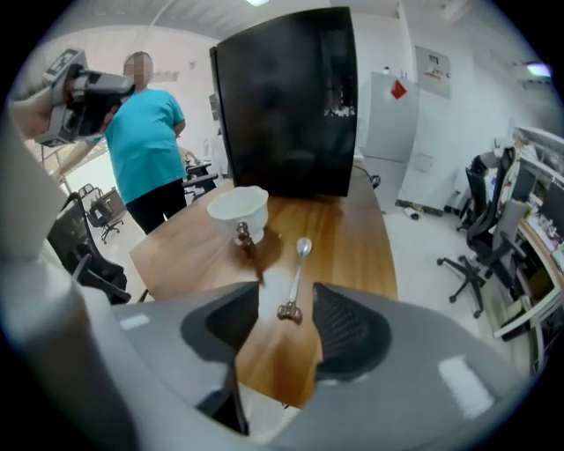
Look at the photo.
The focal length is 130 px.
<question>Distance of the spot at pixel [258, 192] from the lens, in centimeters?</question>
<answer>approximately 24.5 centimeters</answer>
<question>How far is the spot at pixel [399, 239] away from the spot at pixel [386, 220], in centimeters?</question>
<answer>approximately 31.2 centimeters</answer>
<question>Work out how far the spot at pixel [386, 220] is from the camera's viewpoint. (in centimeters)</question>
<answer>approximately 134.2 centimeters</answer>
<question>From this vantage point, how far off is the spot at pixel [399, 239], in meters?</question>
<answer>approximately 1.096 meters</answer>
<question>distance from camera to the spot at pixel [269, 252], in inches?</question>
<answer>approximately 9.2 inches</answer>
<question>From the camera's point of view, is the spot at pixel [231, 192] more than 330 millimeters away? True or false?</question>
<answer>false</answer>
